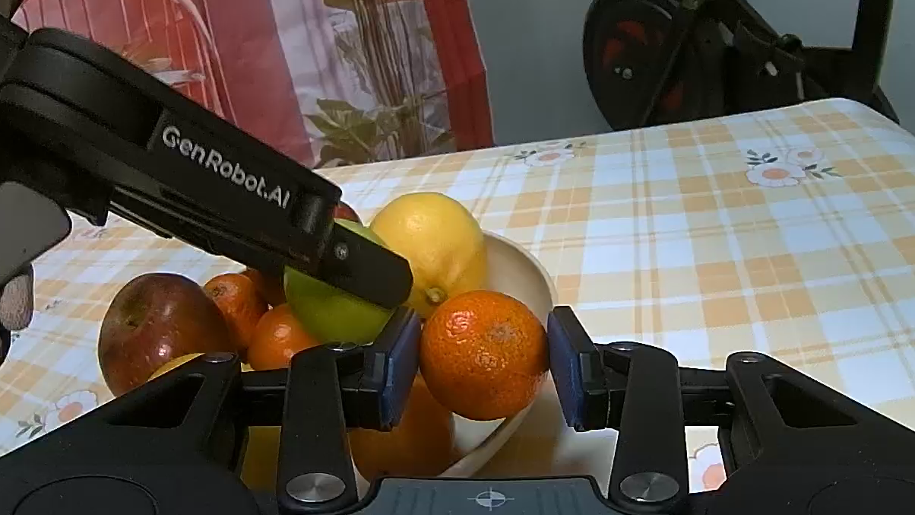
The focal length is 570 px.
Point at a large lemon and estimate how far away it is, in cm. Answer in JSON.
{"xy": [432, 231], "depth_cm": 23.5}
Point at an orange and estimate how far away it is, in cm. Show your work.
Position in the image: (482, 341)
Edge pixels: (483, 290), (483, 419)
Apparent size = 419 - 290 = 129 px
Physical size ≈ 3.2 cm
Depth = focal length * physical size / apparent size = 570 * 3.2 / 129 = 14.1 cm
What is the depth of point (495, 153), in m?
0.466
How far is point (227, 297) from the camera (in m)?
0.244
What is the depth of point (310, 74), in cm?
88.5
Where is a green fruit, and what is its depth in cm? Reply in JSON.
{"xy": [330, 313], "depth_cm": 19.0}
